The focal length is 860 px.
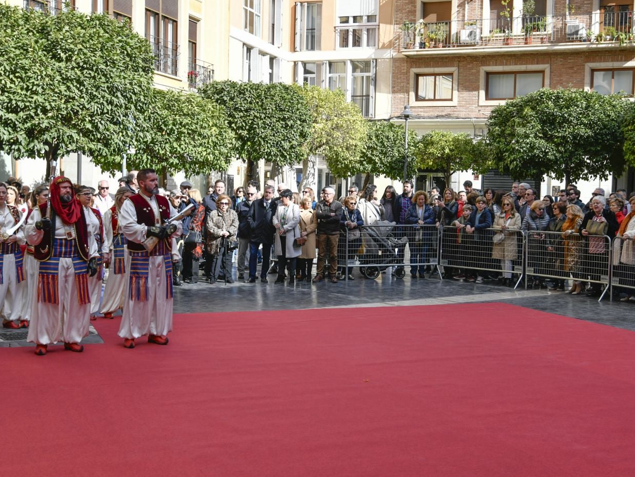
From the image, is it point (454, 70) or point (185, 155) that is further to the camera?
point (454, 70)

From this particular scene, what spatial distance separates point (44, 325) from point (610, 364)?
5823mm

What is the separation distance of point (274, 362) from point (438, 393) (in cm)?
190

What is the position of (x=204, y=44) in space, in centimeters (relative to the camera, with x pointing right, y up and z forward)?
(-385, 659, 2948)

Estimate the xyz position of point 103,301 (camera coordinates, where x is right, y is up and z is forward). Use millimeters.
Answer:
(-2912, -851, 11877)

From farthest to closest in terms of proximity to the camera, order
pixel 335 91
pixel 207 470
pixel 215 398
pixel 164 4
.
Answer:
pixel 335 91
pixel 164 4
pixel 215 398
pixel 207 470

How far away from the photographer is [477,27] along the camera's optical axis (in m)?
35.4

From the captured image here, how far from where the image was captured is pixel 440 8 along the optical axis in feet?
122

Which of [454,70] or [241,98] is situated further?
[454,70]

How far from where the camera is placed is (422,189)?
38.4m

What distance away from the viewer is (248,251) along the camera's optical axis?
18248 millimetres

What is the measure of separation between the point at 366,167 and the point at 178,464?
29.0 metres

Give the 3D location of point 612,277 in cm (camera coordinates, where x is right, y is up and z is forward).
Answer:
(482, -64, 1389)

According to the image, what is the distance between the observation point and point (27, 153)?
54.5 feet

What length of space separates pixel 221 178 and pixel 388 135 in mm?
7202

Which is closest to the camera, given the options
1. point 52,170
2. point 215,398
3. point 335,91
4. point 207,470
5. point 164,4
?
point 207,470

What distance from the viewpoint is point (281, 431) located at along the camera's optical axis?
6.15m

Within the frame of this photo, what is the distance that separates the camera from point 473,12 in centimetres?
3586

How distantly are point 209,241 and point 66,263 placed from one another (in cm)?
668

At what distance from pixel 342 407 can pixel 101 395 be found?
6.57ft

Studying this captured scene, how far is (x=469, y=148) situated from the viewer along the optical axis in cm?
3184

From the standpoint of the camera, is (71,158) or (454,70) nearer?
(71,158)

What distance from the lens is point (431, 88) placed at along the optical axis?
37380 millimetres
